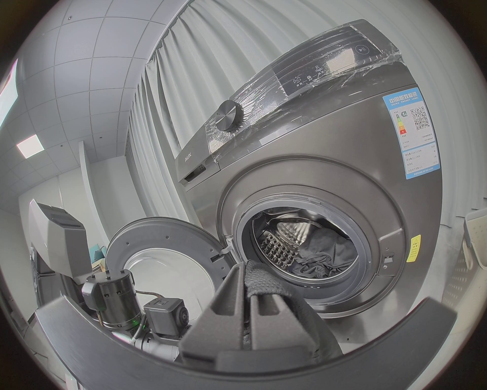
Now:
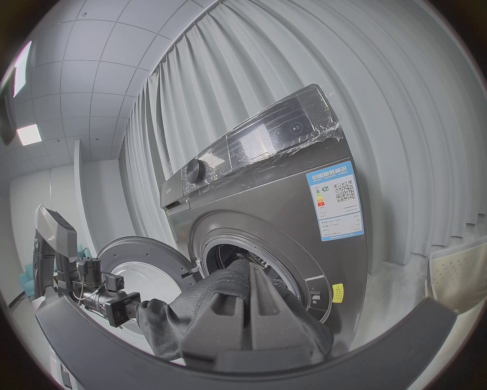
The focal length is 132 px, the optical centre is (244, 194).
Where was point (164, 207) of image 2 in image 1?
[183, 180]
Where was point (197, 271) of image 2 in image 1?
[228, 252]
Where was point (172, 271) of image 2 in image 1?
[199, 255]
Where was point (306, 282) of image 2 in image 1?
[379, 242]
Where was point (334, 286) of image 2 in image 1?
[412, 240]
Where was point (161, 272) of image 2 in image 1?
[186, 257]
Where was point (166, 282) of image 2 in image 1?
[191, 268]
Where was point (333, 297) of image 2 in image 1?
[408, 255]
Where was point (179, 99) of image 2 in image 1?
[182, 78]
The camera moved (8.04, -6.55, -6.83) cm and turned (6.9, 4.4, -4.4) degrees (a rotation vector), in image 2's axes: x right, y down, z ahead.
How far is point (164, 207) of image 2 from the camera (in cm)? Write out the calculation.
Match in image 1: (183, 180)
Lens distortion: too large to triangulate
Depth ≈ 45.6 cm
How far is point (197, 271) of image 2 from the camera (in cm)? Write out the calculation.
Match in image 1: (228, 252)
Lens distortion: too large to triangulate
Depth ≈ 43.0 cm
